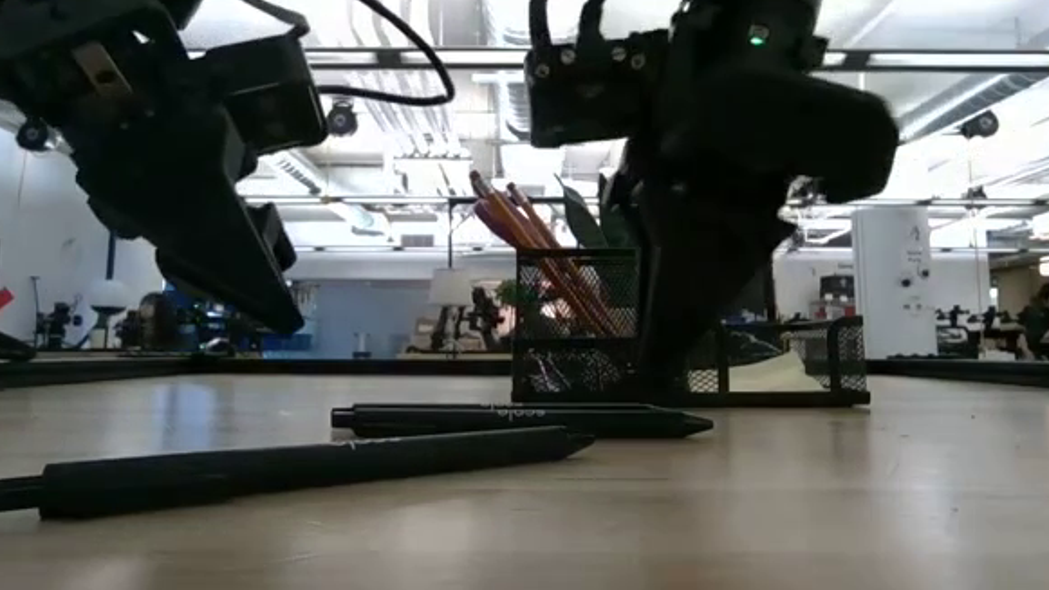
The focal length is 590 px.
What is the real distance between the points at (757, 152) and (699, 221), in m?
0.072
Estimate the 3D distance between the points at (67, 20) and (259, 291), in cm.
10.4
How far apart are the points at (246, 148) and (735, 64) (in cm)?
24.8
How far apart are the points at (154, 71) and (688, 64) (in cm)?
23.8
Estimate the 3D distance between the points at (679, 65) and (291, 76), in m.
0.176
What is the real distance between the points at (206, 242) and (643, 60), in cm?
18.0
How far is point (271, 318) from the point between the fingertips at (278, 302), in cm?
1.4
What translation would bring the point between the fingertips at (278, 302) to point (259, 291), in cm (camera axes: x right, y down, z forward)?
-0.1, -0.5, -1.6
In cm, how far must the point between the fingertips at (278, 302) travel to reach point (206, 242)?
3.6
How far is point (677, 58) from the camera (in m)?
0.224
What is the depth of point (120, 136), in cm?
21.8
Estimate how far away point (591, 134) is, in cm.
26.1
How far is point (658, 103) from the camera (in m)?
0.223
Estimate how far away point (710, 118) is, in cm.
15.9
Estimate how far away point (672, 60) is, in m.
0.224
